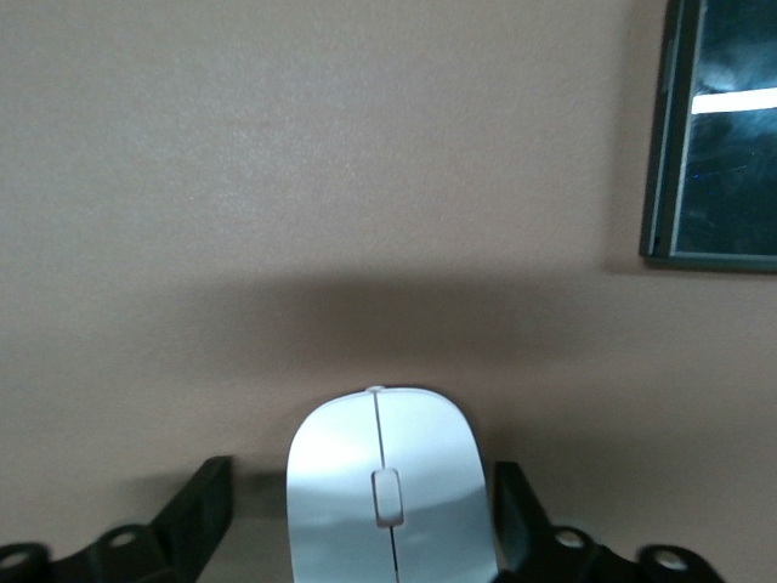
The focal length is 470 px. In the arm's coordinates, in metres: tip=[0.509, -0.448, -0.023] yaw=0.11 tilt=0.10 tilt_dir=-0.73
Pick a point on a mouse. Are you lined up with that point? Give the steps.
Mouse: at (386, 498)
Spot straight below the gripper: (362, 474)
Gap right in the picture ≈ 0.007 m
Gap up in the picture ≈ 0.009 m (as if seen from straight overhead; perspective puts the point's pixel below the landing spot)
Picture right, in the arm's axes = (cos(yaw), sin(yaw)) = (cos(0.11), sin(0.11)) = (0.994, 0.110)
Picture up, in the arm's axes = (-sin(yaw), cos(yaw)) = (-0.110, 0.994)
Move = gap right * picture right + gap up * picture up = 0.007 * (0.994, 0.110) + 0.009 * (-0.110, 0.994) = (0.006, 0.010) m
Target = tip + move = (0.509, -0.448) + (0.006, 0.010) = (0.515, -0.438) m
Distance to move = sqrt(0.006^2 + 0.010^2) = 0.012 m
Lined up (within 0.02 m)? 0.012 < 0.02, so yes
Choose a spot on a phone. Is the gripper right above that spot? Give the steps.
Phone: at (710, 201)
Spot straight below the gripper: (362, 474)
Gap right in the picture ≈ 0.102 m
Gap up in the picture ≈ 0.091 m
Picture right, in the arm's axes = (cos(yaw), sin(yaw)) = (cos(0.11), sin(0.11)) = (0.994, 0.110)
Picture up, in the arm's axes = (-sin(yaw), cos(yaw)) = (-0.110, 0.994)
Move = gap right * picture right + gap up * picture up = 0.102 * (0.994, 0.110) + 0.091 * (-0.110, 0.994) = (0.091, 0.102) m
Target = tip + move = (0.509, -0.448) + (0.091, 0.102) = (0.600, -0.346) m
Distance to move = sqrt(0.091^2 + 0.102^2) = 0.137 m
Lined up (within 0.02 m)? 0.137 >= 0.02, so no
